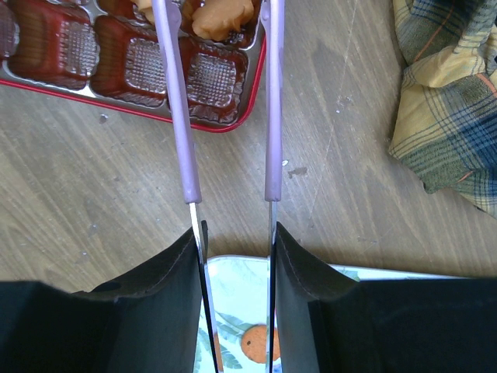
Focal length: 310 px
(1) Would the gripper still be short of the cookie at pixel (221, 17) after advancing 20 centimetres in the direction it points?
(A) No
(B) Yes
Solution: A
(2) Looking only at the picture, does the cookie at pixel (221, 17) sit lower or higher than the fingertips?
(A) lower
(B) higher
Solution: B
